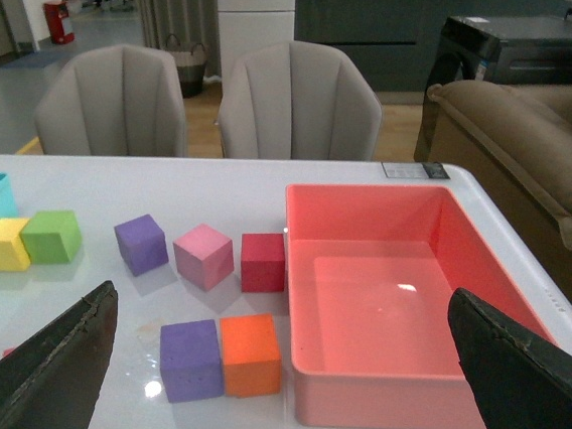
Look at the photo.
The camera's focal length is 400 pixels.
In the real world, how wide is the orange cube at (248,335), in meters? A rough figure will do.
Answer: 0.06 meters
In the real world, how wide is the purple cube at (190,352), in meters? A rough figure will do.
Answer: 0.06 meters
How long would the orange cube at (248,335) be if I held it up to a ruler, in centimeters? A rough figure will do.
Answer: 8 centimeters
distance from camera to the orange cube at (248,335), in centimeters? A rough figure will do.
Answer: 43 centimeters
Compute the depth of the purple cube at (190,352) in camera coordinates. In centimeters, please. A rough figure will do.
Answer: 41 centimeters
